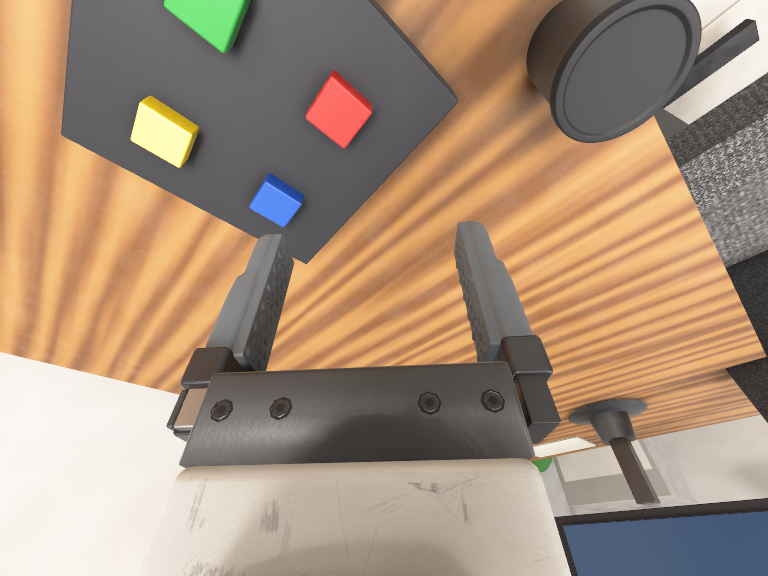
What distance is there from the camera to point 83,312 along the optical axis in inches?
20.59

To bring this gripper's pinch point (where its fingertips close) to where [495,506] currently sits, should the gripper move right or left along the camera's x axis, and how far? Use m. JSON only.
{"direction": "right", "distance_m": 0.024}

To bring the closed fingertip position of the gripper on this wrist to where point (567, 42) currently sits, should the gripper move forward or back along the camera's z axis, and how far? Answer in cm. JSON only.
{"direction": "forward", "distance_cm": 7.2}

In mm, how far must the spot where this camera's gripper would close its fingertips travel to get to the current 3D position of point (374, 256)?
303

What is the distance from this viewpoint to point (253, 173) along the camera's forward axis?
0.962 ft

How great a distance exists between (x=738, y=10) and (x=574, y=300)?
39.56 inches

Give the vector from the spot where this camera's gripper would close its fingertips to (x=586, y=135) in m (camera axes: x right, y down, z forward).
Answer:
(0.150, -0.091, 0.093)

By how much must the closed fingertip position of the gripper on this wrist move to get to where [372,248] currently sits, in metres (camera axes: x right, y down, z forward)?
(-0.010, -0.035, 0.291)

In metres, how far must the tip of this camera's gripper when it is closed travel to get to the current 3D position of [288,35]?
0.190

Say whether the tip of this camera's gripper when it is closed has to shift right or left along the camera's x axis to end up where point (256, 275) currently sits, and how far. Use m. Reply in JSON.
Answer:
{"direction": "left", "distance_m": 0.039}

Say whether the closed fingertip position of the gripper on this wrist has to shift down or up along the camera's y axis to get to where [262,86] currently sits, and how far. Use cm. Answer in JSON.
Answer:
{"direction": "up", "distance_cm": 13.7}

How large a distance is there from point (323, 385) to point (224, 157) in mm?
286

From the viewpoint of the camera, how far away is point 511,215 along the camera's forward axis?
1.251ft

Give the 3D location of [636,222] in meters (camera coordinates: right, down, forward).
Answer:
(0.318, -0.082, 0.391)

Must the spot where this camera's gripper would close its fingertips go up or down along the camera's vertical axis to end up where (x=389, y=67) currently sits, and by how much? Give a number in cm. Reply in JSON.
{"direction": "up", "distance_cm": 14.5}

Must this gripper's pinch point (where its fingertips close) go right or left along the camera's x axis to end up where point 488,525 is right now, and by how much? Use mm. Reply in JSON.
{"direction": "right", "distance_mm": 22}

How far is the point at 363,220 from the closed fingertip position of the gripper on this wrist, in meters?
0.265

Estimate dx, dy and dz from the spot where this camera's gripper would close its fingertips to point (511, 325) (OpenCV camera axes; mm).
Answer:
(41, 29, -42)

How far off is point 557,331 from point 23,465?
51.37 inches

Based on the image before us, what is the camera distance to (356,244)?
41.5cm
